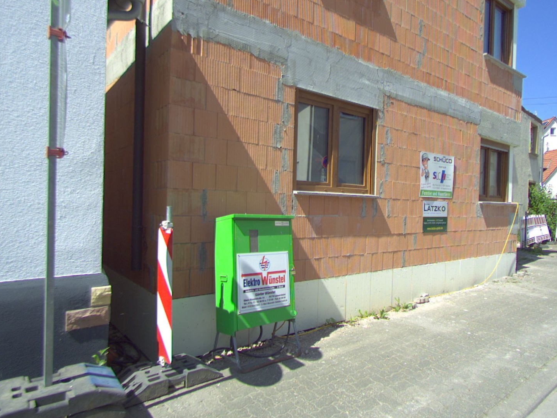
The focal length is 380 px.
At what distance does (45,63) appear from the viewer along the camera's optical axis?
2.59 m

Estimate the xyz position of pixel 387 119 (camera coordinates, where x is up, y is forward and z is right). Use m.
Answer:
(1.23, 5.45, 1.56)

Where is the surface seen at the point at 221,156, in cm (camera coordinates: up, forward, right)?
(51, 392, -58)

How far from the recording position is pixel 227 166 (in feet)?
13.0

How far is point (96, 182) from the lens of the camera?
323cm

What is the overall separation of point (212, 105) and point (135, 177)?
50.4 inches

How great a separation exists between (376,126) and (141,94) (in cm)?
314

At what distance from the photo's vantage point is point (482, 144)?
24.9ft

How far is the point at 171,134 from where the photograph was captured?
11.9 feet

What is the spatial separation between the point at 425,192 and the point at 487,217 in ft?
7.27

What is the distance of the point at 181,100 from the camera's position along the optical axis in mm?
3636

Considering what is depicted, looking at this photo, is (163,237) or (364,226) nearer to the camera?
(163,237)

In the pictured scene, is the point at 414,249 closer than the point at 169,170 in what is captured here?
No

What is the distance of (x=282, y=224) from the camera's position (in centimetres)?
441

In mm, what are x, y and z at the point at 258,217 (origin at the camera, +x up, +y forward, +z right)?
(-89, 4202, -218)

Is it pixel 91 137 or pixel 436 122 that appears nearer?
pixel 91 137

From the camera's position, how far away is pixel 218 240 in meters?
3.64

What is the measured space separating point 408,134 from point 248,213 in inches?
135

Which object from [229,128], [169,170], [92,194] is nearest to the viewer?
[92,194]

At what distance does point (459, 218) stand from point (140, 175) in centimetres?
548

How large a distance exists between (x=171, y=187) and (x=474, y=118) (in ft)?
19.4

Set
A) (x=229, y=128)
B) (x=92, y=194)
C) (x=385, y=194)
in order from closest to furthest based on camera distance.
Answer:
(x=92, y=194)
(x=229, y=128)
(x=385, y=194)

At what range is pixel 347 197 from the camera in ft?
16.6
